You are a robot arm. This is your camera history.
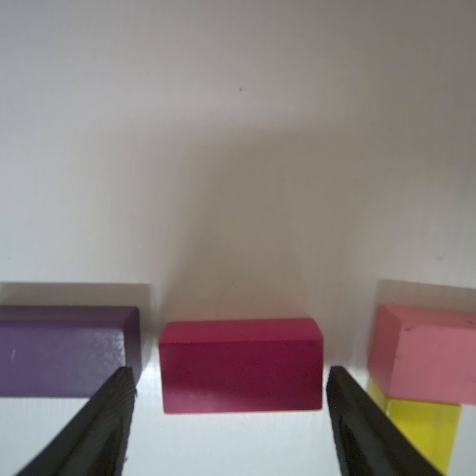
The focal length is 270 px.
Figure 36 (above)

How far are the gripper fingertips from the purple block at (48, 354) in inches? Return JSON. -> {"answer_in": 2.6}
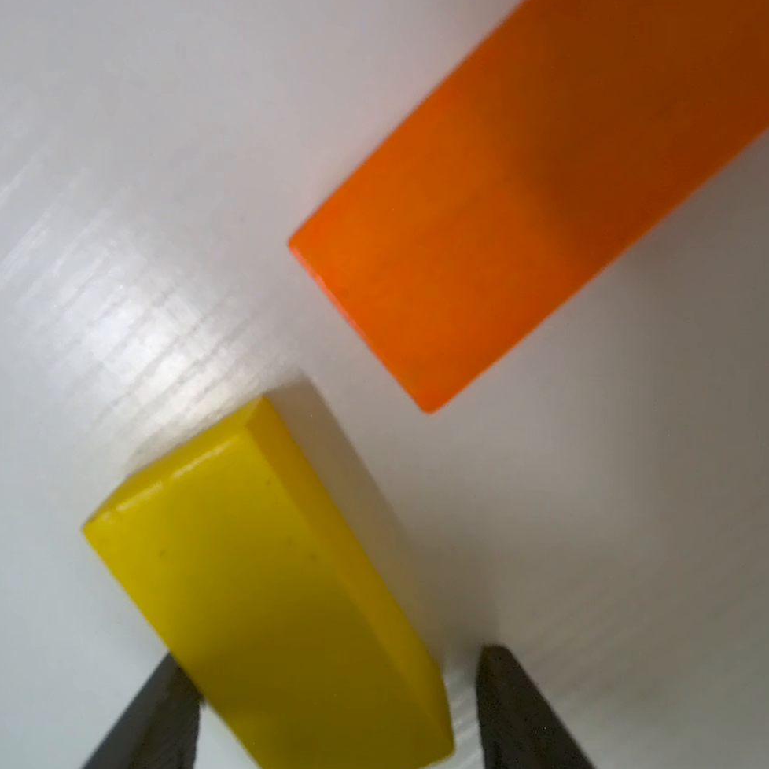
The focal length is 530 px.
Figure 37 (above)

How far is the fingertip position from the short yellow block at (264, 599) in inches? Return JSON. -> {"answer_in": 1.3}
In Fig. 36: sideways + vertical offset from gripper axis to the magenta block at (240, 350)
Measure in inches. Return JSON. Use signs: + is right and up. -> {"right_in": 0.2, "up_in": 0.5}
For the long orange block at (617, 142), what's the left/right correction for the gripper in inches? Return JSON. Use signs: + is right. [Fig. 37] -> {"right_in": 1.3}
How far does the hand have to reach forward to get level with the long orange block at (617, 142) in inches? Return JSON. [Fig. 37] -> {"answer_in": 0.2}
